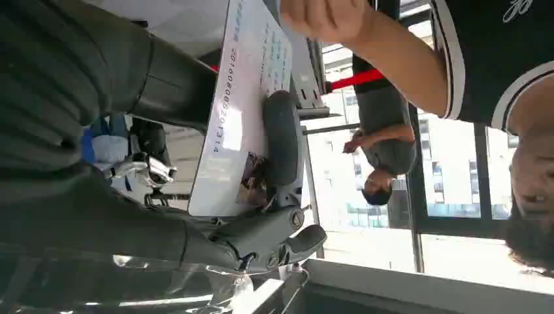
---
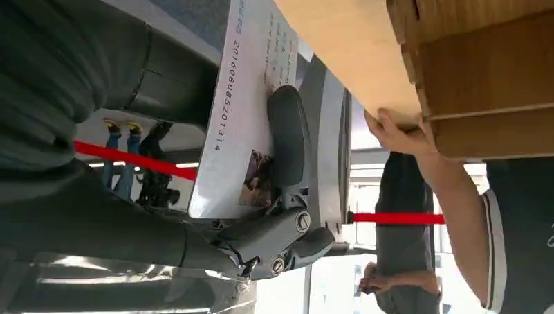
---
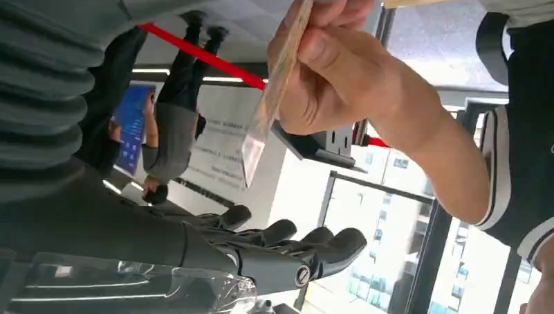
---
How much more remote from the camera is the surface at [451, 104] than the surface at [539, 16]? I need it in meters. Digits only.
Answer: 2.27
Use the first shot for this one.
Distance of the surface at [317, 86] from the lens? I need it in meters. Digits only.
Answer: 1.28
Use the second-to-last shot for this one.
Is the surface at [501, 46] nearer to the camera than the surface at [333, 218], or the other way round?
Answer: surface at [501, 46]
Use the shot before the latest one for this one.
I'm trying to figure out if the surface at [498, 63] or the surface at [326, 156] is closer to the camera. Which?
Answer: surface at [498, 63]
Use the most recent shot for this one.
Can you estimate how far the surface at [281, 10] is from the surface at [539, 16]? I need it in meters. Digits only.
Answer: 1.91
